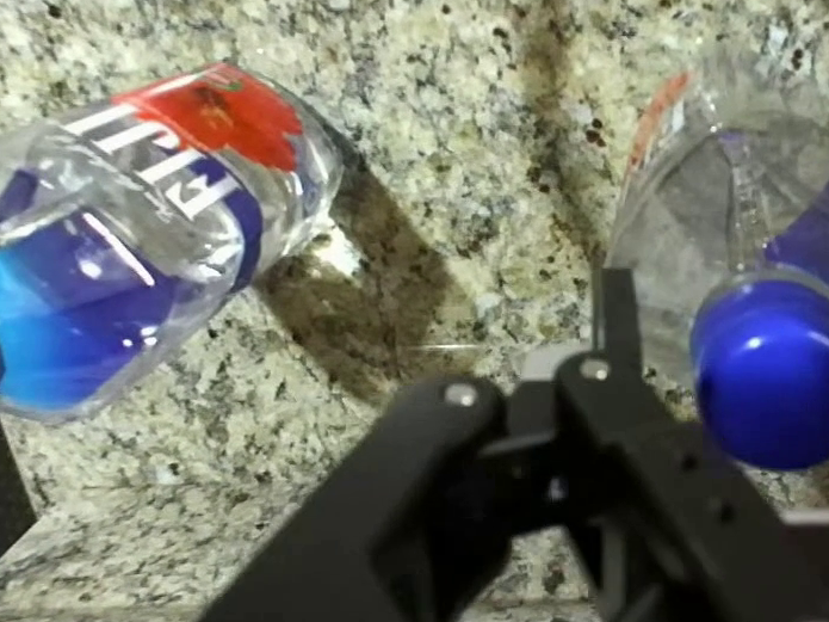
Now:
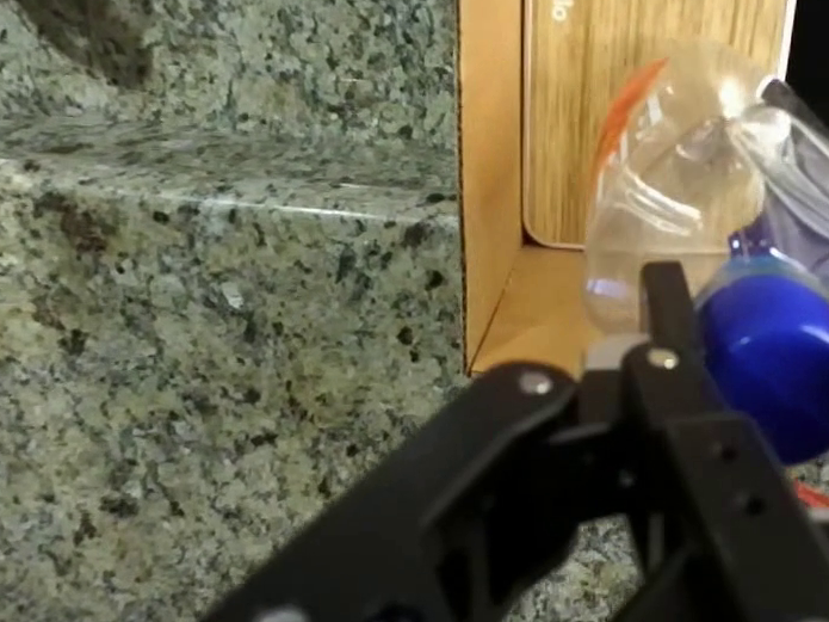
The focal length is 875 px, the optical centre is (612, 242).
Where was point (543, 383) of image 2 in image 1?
on the gripper
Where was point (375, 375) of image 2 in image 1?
out of view
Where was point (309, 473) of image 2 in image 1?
out of view
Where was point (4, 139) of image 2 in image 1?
hidden
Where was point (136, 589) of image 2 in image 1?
out of view
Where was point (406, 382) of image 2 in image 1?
out of view
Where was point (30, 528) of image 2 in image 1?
out of view
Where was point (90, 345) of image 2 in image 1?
out of view
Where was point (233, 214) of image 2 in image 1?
out of view
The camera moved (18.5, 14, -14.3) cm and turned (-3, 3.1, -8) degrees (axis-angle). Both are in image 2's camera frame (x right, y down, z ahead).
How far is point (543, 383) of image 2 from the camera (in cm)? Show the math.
In image 1: it moves with the camera, so can't triangulate
Depth by eye ≈ 11.9 cm
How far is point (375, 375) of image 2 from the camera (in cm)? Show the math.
In image 1: out of view, so can't triangulate
Depth by eye ≈ 43.6 cm
